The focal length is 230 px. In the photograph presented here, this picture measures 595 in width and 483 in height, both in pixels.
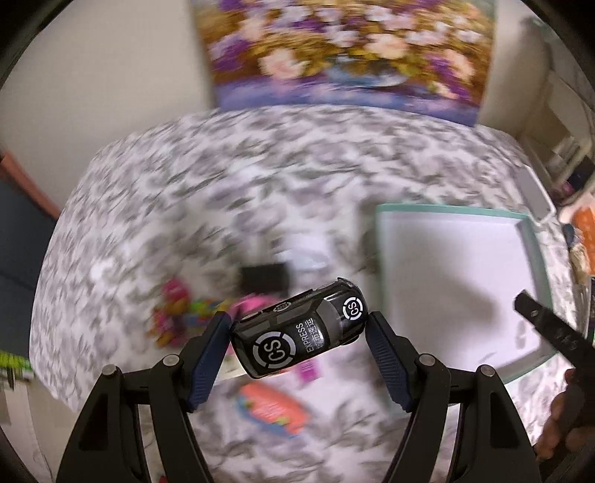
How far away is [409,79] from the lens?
30.8cm

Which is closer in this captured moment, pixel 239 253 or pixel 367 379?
pixel 367 379

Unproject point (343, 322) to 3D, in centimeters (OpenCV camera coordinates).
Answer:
(2.2, 3.1, 10.1)

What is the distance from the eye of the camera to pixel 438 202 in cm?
27.5

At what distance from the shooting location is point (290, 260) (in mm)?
262

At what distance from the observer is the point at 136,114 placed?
1.411 feet

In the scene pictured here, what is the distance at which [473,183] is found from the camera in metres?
0.288

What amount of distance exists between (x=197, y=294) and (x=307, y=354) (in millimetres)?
203

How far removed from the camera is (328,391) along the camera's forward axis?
0.202 m

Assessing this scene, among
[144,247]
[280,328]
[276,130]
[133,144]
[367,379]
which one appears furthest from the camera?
[133,144]

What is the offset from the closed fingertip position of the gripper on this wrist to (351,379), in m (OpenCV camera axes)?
(0.056, 0.093, 0.074)

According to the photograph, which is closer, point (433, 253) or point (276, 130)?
point (433, 253)

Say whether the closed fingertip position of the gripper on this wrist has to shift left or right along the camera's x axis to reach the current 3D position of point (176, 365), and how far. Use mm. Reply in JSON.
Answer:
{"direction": "left", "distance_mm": 43}

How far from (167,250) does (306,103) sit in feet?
1.252

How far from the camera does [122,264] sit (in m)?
0.283

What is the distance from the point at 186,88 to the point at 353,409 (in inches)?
26.96

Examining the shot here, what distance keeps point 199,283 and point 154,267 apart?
0.083m

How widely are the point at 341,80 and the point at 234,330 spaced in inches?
18.19

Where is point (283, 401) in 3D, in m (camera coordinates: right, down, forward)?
(-0.012, 0.136, 0.180)

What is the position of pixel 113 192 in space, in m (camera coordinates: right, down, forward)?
(-0.396, -0.136, 0.362)

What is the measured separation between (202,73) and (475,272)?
25.63 inches

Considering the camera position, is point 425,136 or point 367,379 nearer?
point 367,379

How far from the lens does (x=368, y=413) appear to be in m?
0.187

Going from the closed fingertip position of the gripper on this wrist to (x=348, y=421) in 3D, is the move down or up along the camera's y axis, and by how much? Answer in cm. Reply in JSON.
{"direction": "down", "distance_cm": 13.6}

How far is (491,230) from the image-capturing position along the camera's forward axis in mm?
249

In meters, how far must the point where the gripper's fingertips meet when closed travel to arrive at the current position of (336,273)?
0.131

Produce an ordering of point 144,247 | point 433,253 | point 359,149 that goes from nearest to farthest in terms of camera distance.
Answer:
point 433,253 < point 144,247 < point 359,149
